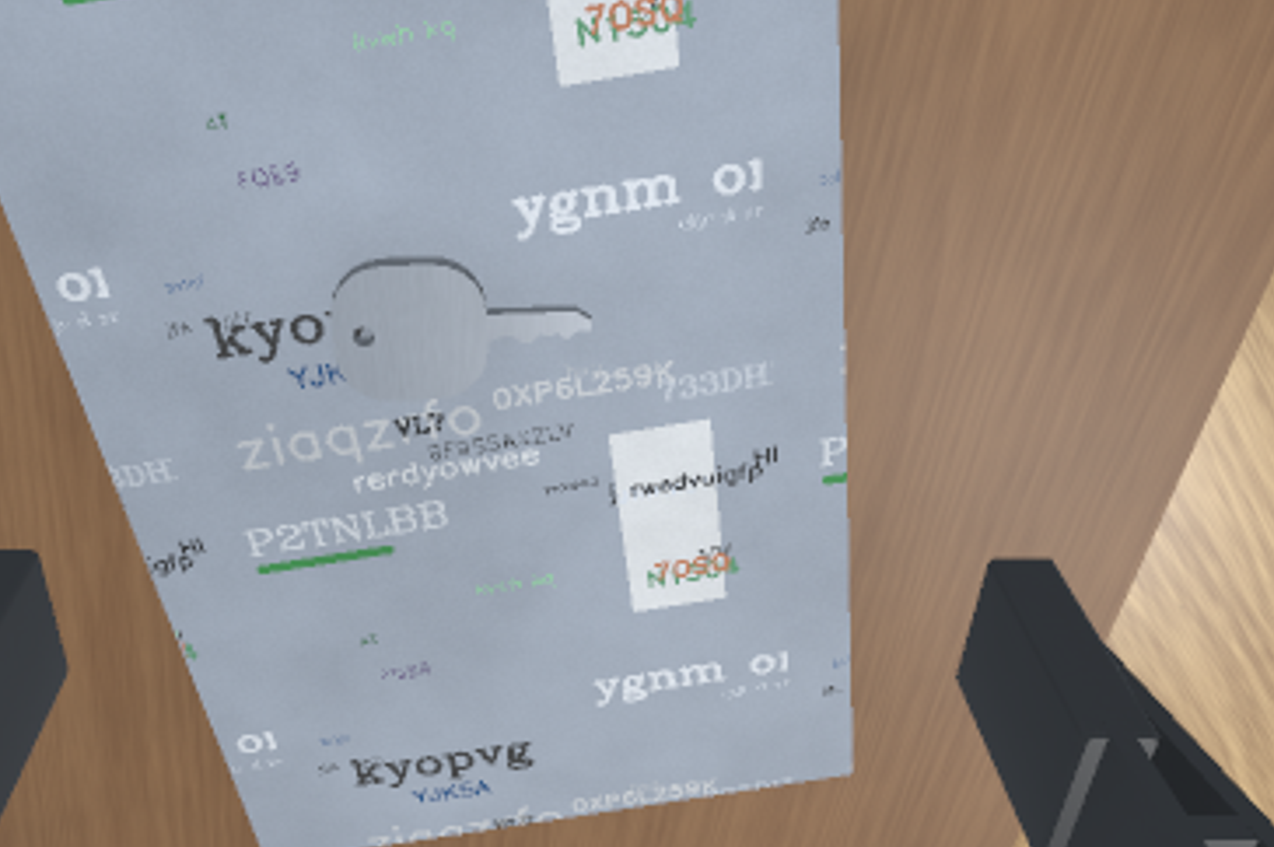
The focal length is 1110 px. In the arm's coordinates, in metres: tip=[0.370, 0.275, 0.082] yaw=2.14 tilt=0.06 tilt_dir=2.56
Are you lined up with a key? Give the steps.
Key: pixel (428, 327)
Spot straight below the gripper: (491, 303)
Gap right in the image ≈ -0.011 m
Gap up in the image ≈ -0.002 m
Image right, in the arm's axes = (cos(yaw), sin(yaw)) = (cos(2.14), sin(2.14)) = (-0.539, 0.842)
Image up, in the arm's axes = (-sin(yaw), cos(yaw)) = (-0.842, -0.539)
Move = gap right * image right + gap up * image up = -0.011 * (-0.539, 0.842) + (-0.002) * (-0.842, -0.539) = (0.008, -0.008) m
New position = tip + move = (0.370, 0.275) + (0.008, -0.008) = (0.378, 0.267) m
Distance to move = sqrt(0.008^2 + (-0.008)^2) = 0.011 m
Lined up (within 0.02 m)? 0.011 < 0.02, so yes
